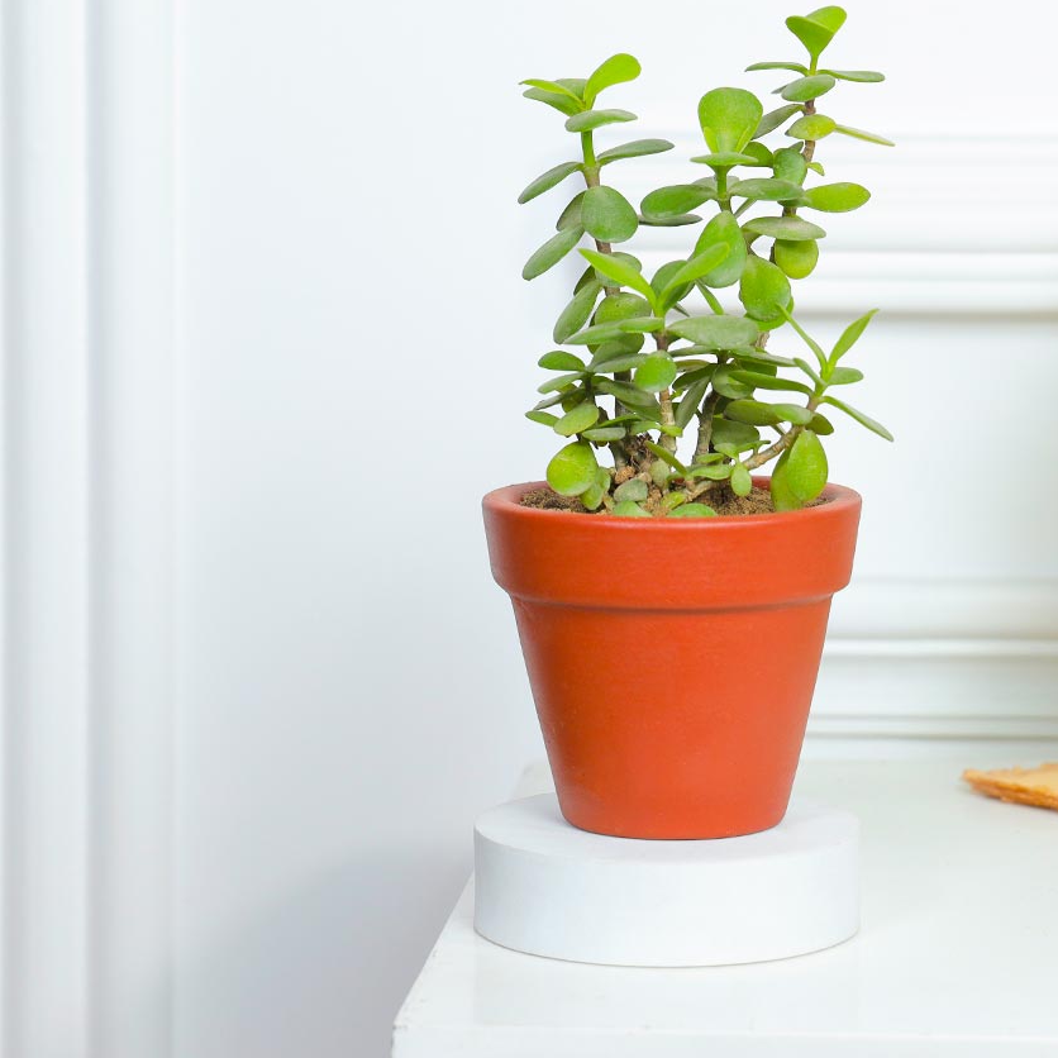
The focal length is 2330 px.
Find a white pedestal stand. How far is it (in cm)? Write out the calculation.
Pixel: (665, 890)
Edges: (476, 887), (858, 892)
Size in the image = √((858 − 476)² + (892 − 887)²) = 382 px
Actual size ≈ 10.9 cm
Depth = focal length × actual size ÷ size in the image = 2330 × 10.9 ÷ 382 = 66.5 cm
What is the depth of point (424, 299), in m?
0.898
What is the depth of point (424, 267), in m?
0.898
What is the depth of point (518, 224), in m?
0.895
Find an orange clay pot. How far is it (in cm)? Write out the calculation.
Pixel: (673, 654)
Edges: (646, 522), (705, 838)
Size in the image = √((705 − 646)² + (838 − 522)²) = 321 px
Actual size ≈ 9.4 cm
Depth = focal length × actual size ÷ size in the image = 2330 × 9.4 ÷ 321 = 68.2 cm
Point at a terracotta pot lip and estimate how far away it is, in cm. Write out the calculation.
Pixel: (610, 522)
Edges: (485, 508), (856, 508)
Size in the image = 856 − 485 = 371 px
Actual size ≈ 11.1 cm
Depth = focal length × actual size ÷ size in the image = 2330 × 11.1 ÷ 371 = 69.7 cm
